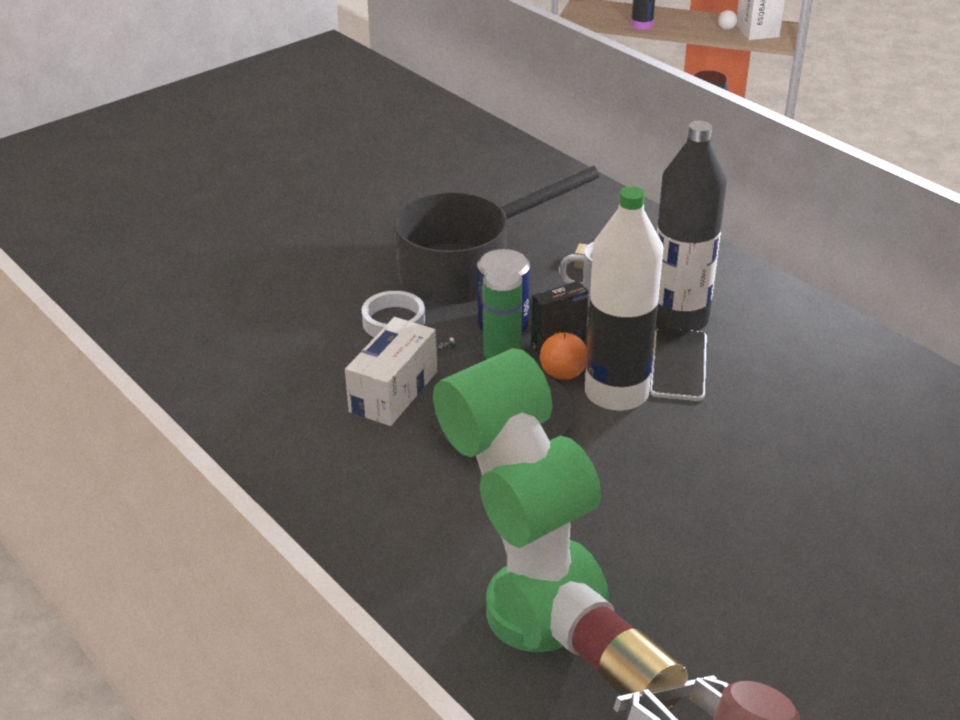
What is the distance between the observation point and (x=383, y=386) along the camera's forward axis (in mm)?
1644

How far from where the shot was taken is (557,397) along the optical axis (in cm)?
170.3

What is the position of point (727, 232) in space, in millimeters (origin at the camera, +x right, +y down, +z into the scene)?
(425, -219, 2176)

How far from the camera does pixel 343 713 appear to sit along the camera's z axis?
1.30m

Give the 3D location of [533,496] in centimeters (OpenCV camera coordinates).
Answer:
(5.3, 13.5, 125.7)

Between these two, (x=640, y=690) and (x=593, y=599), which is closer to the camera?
(x=640, y=690)

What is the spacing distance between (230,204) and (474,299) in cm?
50.0

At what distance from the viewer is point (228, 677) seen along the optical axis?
160.3 centimetres

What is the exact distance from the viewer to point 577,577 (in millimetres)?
1351

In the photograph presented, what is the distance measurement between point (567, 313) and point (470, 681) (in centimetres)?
60.3

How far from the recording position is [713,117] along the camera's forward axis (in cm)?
209.2

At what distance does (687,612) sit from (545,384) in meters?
0.33

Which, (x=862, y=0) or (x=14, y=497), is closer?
(x=14, y=497)

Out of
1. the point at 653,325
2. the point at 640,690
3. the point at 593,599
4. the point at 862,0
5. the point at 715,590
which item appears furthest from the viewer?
the point at 862,0

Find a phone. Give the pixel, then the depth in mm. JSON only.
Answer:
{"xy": [679, 364], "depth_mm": 1769}

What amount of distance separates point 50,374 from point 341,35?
1.25 m

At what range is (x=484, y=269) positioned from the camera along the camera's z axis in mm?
1777

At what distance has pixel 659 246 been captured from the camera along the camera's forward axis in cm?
158.1
